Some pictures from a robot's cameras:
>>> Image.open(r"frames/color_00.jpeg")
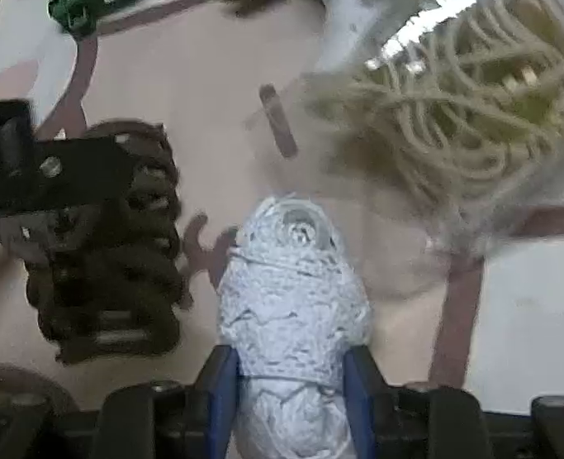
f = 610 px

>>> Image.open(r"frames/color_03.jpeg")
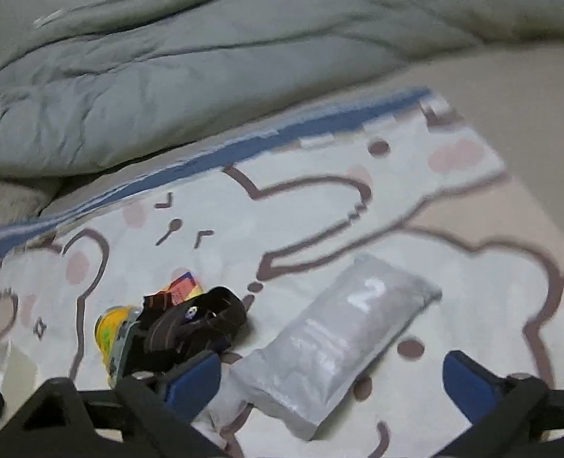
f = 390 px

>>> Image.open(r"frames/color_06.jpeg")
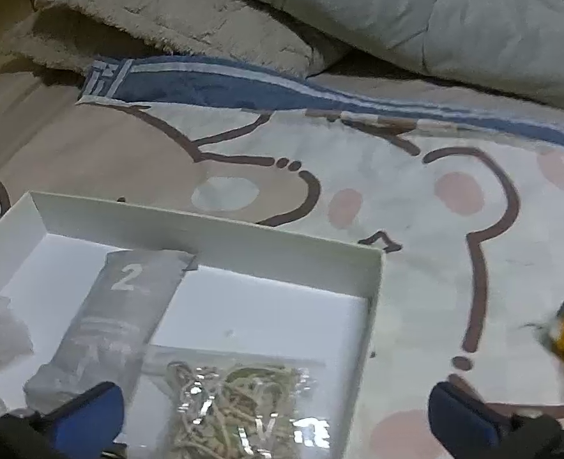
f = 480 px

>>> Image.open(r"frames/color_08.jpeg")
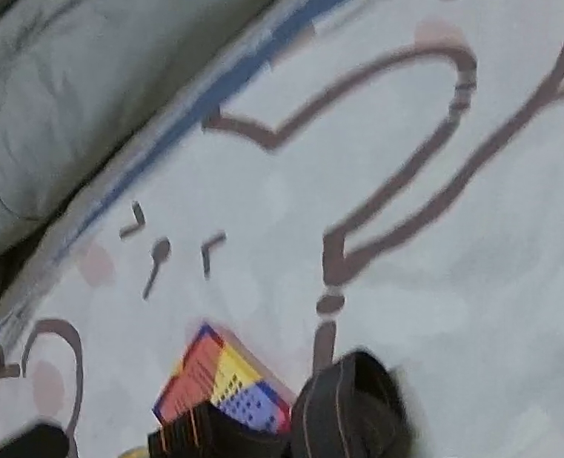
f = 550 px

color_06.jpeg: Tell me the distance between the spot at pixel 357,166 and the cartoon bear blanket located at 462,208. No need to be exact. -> They're about 11 centimeters apart.
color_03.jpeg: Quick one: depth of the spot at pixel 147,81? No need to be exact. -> Its depth is about 62 centimeters.
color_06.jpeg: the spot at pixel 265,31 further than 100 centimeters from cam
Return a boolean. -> false
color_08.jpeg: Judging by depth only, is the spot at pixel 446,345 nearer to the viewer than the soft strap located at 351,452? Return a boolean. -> false
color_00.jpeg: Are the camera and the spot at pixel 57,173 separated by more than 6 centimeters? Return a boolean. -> true
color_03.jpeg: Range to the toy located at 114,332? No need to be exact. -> The depth is 29 centimeters.
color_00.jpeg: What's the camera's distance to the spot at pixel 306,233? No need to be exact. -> It's 16 centimeters away.
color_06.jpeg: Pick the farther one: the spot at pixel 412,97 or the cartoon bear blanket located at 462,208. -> The spot at pixel 412,97, it's more distant.
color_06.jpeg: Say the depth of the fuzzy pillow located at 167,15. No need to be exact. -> That's 56 centimeters.
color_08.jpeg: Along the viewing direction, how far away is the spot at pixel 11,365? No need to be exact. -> The camera is 43 centimeters from the spot at pixel 11,365.
